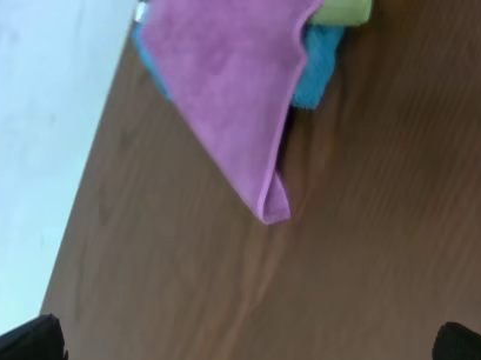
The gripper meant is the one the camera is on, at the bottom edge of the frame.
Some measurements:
For alignment with the purple cloth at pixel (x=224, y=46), would you move the gripper left or right?
Pretty sure it's left.

How far is it, along the gripper's heading, from the fingertips to the purple cloth?
Around 0.255 metres to go.

